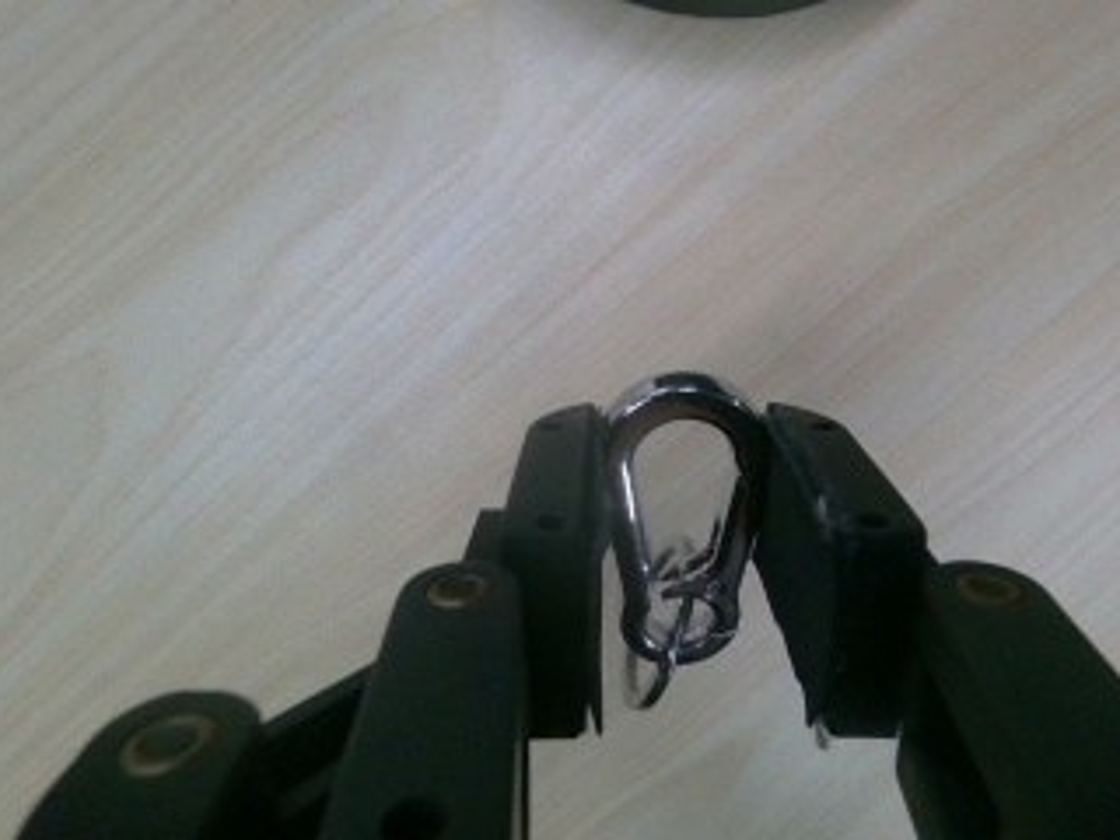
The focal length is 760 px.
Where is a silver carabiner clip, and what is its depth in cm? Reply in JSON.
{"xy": [673, 397], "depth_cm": 11.4}
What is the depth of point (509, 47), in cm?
17.5
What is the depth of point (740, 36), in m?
0.177
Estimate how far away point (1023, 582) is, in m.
0.073
